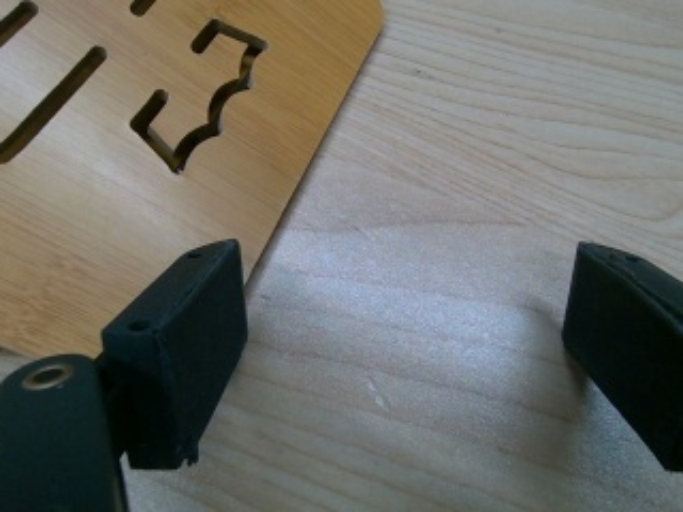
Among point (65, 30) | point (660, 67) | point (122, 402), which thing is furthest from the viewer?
point (660, 67)

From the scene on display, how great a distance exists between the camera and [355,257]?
0.365 ft

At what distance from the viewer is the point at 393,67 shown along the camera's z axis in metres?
0.141

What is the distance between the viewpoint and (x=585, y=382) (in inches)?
3.74

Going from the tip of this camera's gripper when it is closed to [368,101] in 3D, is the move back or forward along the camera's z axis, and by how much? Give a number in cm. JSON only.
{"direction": "forward", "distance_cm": 2.3}

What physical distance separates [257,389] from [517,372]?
5.5 centimetres

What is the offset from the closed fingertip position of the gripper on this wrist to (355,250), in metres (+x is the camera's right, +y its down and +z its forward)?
(-0.012, -0.010, 0.000)

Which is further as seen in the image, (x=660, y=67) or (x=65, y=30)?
(x=660, y=67)

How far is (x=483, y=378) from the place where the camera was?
9.7 cm

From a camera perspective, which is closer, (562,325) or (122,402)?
(122,402)

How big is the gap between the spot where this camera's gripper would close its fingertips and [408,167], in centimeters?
3.4

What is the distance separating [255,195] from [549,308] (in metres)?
0.074

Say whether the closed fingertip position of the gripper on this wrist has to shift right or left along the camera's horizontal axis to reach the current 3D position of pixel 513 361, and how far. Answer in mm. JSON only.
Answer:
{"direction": "right", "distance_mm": 22}

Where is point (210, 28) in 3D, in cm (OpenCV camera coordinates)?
(-3.5, -6.2, 12.7)

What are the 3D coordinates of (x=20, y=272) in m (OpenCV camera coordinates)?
(-0.066, 0.003, 0.098)

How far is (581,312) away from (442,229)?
40 millimetres

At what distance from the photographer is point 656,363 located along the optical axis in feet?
0.217

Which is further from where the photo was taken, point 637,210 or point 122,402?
point 637,210

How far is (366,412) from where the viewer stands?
9.4 cm

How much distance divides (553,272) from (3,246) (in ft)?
0.394

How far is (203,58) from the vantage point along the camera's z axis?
123 mm

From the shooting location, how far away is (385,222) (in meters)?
0.116

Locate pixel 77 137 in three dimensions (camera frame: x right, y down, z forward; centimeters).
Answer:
(-5.8, -2.6, 10.6)

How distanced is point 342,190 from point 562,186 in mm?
58

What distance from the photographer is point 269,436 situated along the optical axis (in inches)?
3.66

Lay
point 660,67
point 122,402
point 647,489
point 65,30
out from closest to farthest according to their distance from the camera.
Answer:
point 122,402
point 647,489
point 65,30
point 660,67
